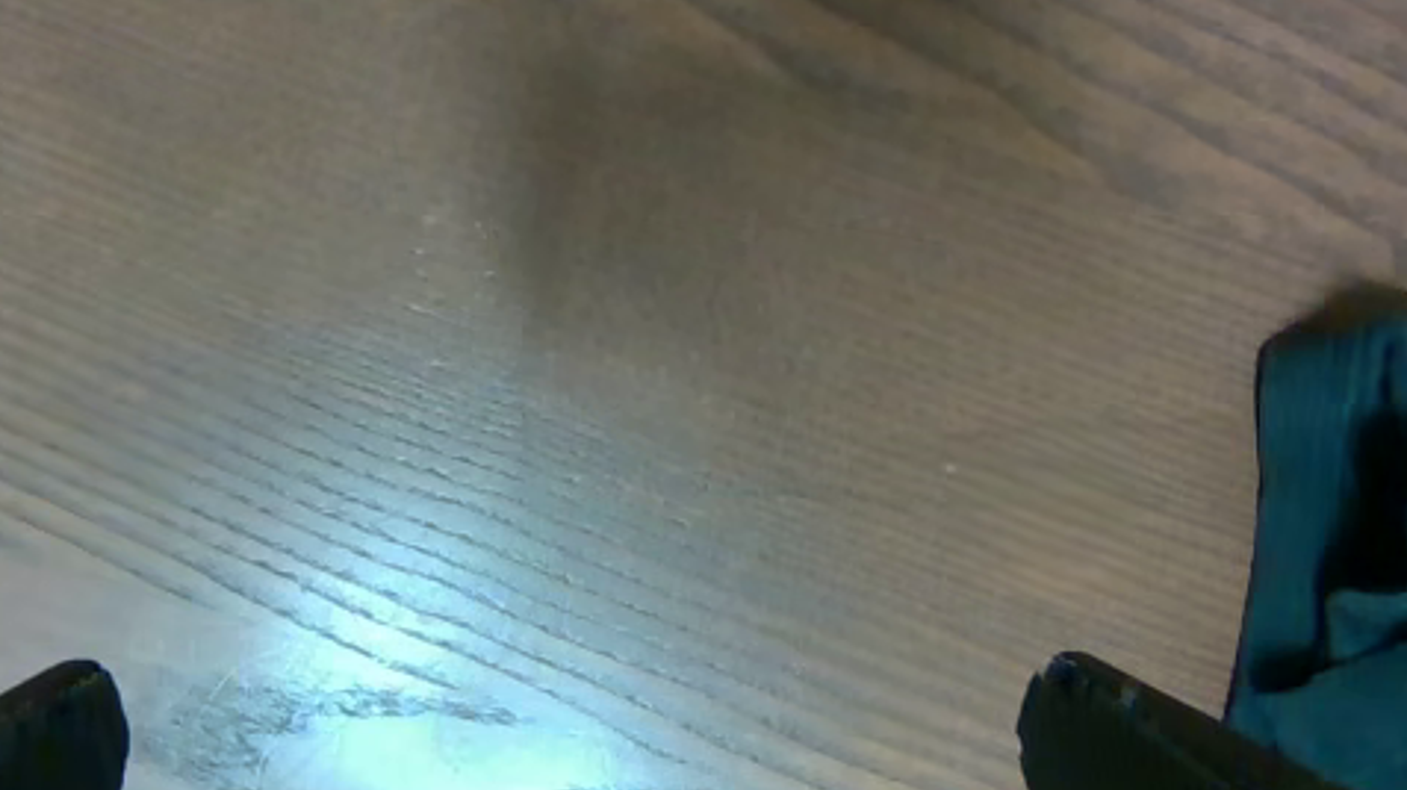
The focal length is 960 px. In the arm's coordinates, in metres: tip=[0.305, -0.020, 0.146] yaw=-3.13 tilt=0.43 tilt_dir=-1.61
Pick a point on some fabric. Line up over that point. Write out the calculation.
Fabric: pixel (1373, 688)
Going straight down, the gripper lands at: (561, 484)
Offset right in the image ≈ 0.217 m
Offset up in the image ≈ -0.053 m
Image right, in the arm's axes = (cos(yaw), sin(yaw)) = (cos(-3.13), sin(-3.13)) = (-1.000, -0.012)
Image up, in the arm's axes = (-sin(yaw), cos(yaw)) = (0.012, -1.000)
Move = offset right × image right + offset up × image up = 0.217 × (-1.000, -0.012) + (-0.053) × (0.012, -1.000) = (-0.218, 0.050) m
New position = tip + move = (0.305, -0.020) + (-0.218, 0.050) = (0.087, 0.030) m
Length of the move = √((-0.218)² + 0.050²) = 0.224 m
Lined up to begin with (within 0.02 m)? 0.224 ≥ 0.02, so no
